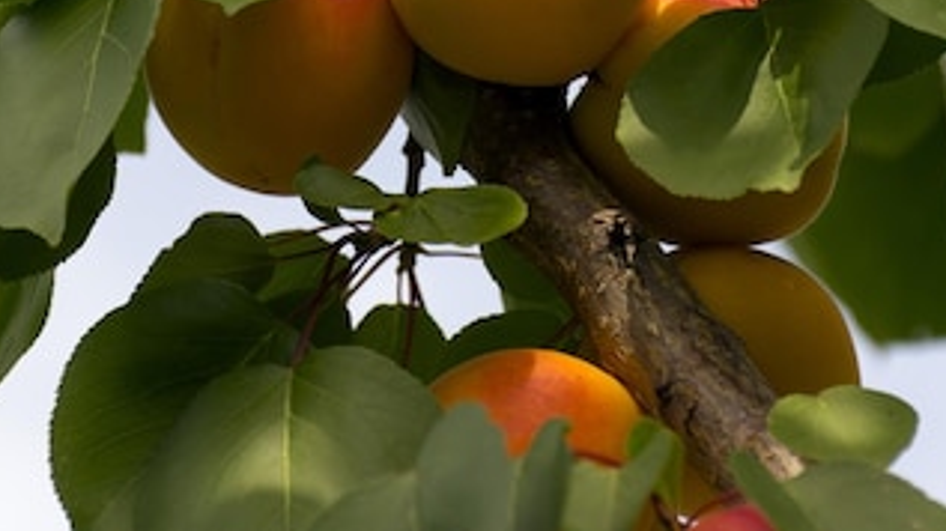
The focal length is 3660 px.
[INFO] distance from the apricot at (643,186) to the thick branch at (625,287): 35 millimeters
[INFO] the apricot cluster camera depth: 652 millimeters
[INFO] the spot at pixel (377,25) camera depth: 666 millimeters
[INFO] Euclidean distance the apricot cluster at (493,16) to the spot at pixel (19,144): 90 millimeters
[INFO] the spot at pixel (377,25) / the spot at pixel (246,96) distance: 28 millimeters
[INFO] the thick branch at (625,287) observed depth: 628 millimeters
